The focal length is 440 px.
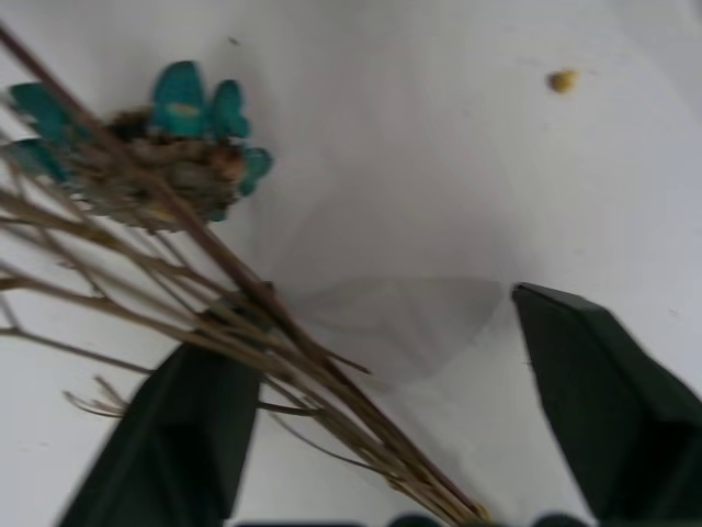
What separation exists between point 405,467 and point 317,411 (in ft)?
0.096

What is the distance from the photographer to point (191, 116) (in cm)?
8.9

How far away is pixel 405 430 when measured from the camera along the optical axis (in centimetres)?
11.8

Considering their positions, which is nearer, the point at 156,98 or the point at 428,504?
the point at 156,98

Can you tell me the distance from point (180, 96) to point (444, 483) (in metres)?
0.118

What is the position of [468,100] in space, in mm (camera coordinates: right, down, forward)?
(29, -41, 107)

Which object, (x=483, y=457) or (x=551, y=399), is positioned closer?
(x=551, y=399)

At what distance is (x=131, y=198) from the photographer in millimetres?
92

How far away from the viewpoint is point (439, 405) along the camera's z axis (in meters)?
0.118

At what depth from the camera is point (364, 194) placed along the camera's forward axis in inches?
4.34

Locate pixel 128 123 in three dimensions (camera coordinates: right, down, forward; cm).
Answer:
(-4.9, -3.2, 9.5)

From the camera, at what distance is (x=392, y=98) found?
0.106 m

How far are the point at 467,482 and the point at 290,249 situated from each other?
8.1 cm

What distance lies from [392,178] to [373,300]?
32 millimetres

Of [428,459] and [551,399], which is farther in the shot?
[428,459]

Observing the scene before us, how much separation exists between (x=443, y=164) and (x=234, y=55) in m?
0.058

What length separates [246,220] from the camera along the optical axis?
0.110 meters

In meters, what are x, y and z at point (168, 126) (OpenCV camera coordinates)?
(-0.038, -0.029, 0.089)

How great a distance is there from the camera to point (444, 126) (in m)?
0.108

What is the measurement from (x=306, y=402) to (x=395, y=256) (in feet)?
0.149

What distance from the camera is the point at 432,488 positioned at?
0.119 metres
